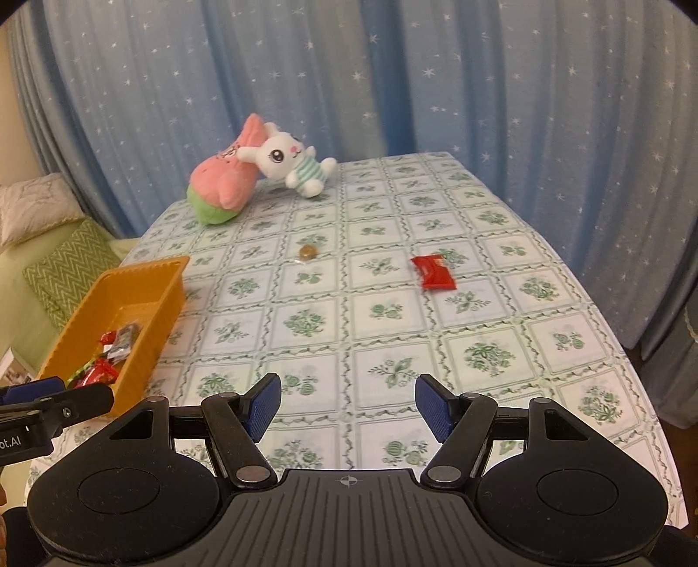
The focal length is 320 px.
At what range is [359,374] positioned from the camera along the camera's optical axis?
33.6cm

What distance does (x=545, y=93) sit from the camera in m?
0.609

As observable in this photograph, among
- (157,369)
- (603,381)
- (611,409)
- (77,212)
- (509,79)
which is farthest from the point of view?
(77,212)

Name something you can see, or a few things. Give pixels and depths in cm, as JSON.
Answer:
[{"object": "red packet", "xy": [433, 272], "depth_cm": 40.3}, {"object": "small brown candy", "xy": [306, 252], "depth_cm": 49.3}, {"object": "tabletop", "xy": [480, 350], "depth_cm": 33.0}]

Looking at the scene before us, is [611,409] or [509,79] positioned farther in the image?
[509,79]

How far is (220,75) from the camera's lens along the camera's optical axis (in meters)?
0.788

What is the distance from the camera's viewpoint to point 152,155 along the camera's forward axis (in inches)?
38.69

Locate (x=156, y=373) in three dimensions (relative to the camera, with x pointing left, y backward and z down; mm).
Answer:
(256, -377, 96)

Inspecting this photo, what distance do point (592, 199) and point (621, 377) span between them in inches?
30.50

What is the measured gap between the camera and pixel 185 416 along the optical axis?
0.266 feet

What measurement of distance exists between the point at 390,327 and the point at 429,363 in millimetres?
67

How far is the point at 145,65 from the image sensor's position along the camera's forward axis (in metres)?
0.713

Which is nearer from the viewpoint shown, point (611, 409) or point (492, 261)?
point (611, 409)

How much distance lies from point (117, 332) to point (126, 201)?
1.122m

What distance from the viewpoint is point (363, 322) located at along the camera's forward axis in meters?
0.388

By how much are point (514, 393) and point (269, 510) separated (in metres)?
0.301

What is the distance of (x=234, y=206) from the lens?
57.3 centimetres

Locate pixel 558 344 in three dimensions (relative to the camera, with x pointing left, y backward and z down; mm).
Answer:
(-236, -310, 48)
